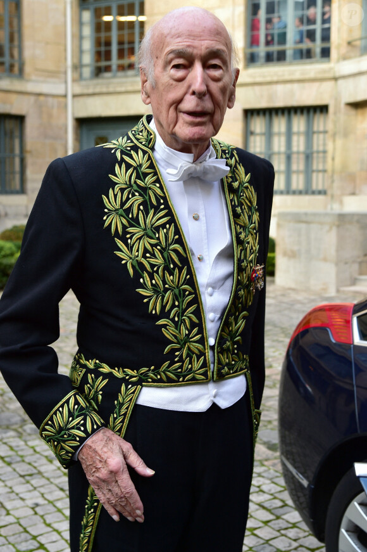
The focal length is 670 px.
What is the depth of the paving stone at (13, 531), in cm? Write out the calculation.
Edge pixels: (0, 533), (23, 529)
Actual size ≈ 13.0 cm
Size in the image = √((23 - 0)² + (533 - 529)²) = 23 px
Depth = focal length · actual size / size in the image = 670 · 13.0 / 23 = 378.7 cm
